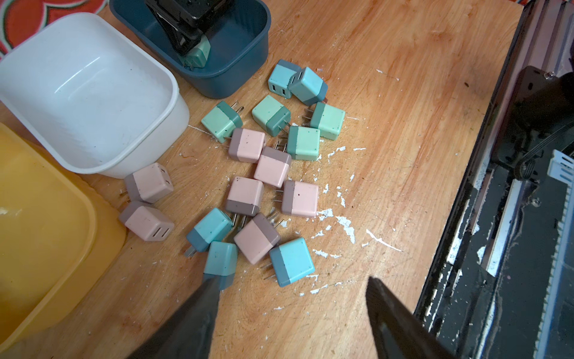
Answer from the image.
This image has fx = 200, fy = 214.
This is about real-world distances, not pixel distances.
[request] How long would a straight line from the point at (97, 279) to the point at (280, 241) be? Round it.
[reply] It's about 23 cm.
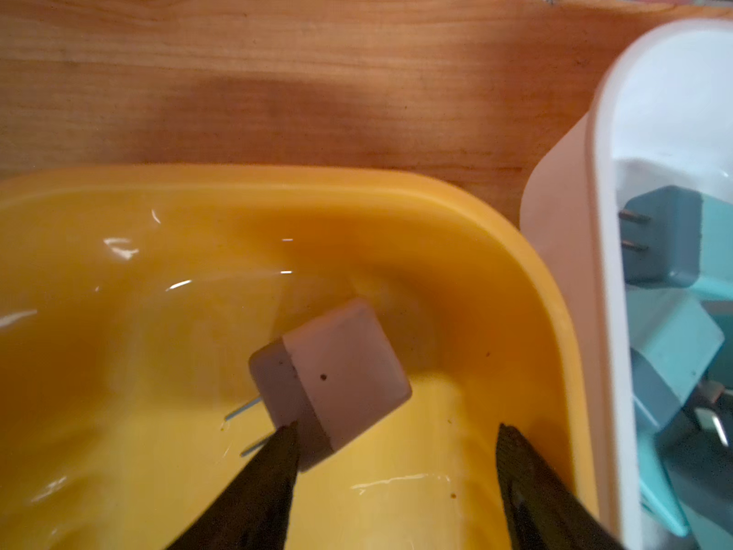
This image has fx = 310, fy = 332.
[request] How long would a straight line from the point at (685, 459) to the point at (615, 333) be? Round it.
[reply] It's about 7 cm.
